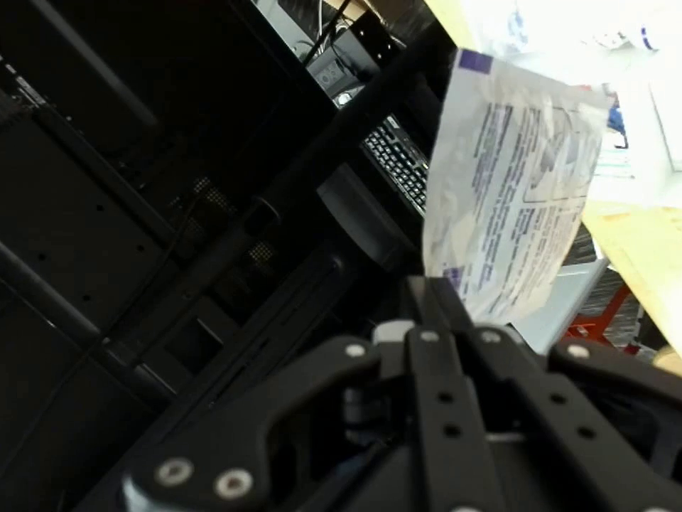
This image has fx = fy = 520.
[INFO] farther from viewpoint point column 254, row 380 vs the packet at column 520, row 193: point column 254, row 380
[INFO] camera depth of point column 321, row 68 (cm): 105.9
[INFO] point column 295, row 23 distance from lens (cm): 204.0
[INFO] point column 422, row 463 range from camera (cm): 7.9
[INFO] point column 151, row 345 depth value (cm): 70.6
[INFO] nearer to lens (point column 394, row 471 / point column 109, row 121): point column 394, row 471
